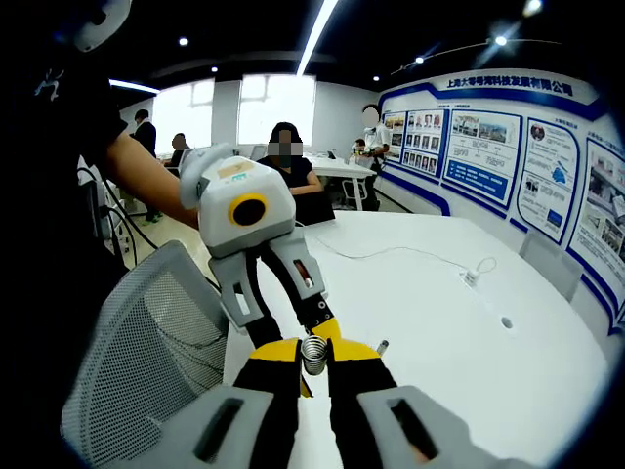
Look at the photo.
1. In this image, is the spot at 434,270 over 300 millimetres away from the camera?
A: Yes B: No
A
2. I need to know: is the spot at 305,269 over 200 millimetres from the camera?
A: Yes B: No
B
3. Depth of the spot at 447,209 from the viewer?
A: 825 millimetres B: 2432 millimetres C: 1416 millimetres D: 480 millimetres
B
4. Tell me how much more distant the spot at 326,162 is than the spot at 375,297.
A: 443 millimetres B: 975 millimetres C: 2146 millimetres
C
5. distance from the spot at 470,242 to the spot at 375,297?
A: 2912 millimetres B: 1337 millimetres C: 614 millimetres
C
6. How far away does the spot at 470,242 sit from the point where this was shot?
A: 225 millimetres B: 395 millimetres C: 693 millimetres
C
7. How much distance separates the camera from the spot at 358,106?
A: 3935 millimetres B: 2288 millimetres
A
